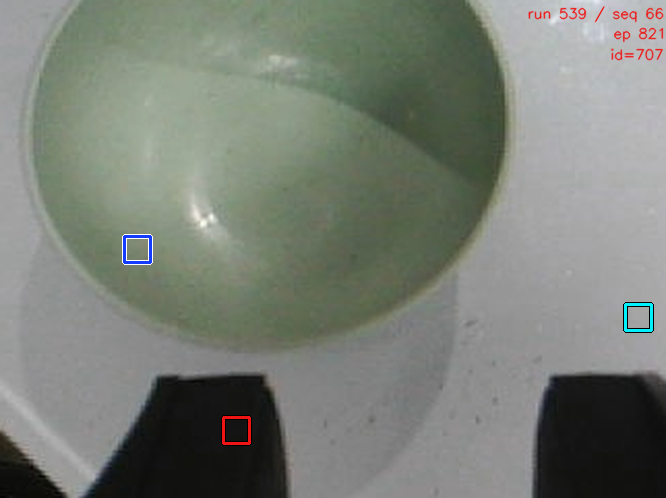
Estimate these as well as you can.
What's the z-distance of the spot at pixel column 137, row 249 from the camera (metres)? Roughly 0.302 metres.
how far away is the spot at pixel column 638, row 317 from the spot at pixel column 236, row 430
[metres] Roughly 0.244 metres.
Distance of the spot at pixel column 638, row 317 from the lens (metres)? It's roughly 0.318 metres from the lens.
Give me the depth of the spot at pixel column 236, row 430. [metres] It's roughly 0.099 metres from the lens.
